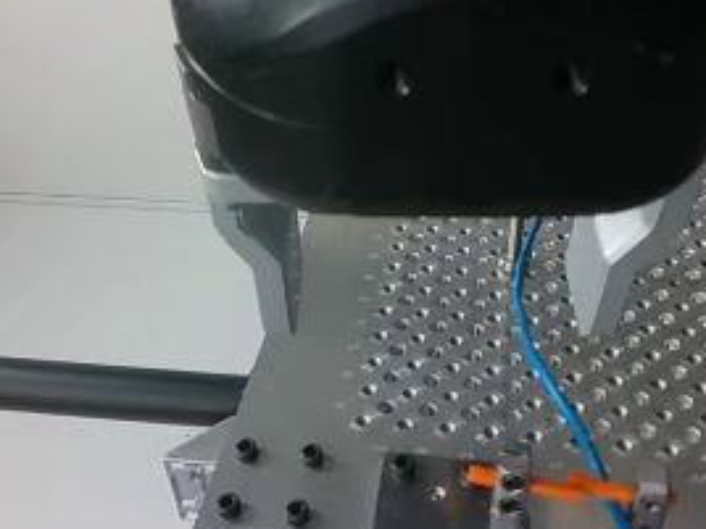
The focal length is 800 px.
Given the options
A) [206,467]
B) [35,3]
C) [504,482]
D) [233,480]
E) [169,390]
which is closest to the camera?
[504,482]

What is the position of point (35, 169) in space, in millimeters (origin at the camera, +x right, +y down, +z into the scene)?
(-685, -205, 1761)

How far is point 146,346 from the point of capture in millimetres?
1430

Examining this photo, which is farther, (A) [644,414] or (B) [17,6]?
(B) [17,6]

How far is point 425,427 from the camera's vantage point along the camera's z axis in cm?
37.4

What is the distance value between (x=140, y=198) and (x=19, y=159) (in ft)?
0.868

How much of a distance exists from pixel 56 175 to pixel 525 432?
1.589m

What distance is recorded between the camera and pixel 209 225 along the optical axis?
1.703 m

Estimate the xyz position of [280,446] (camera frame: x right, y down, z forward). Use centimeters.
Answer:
(-3.3, 8.4, 36.9)

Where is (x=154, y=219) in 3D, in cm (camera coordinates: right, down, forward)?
(-42.4, -9.5, 172.4)

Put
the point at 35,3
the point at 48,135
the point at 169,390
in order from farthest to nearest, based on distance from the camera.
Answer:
the point at 48,135, the point at 35,3, the point at 169,390

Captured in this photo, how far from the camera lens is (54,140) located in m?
1.706

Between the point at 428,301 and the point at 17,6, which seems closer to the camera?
the point at 428,301

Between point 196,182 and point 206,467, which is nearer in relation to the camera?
point 206,467

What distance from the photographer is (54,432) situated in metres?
1.307

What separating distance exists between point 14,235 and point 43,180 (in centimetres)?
14.3

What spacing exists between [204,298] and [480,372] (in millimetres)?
1167

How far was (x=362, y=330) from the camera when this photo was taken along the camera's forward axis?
430 mm

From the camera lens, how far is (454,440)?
367 millimetres

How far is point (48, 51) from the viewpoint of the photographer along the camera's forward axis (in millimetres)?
1571

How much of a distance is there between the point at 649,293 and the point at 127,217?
1456 millimetres

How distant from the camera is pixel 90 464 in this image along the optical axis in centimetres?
125.5

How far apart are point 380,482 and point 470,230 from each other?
0.202 metres
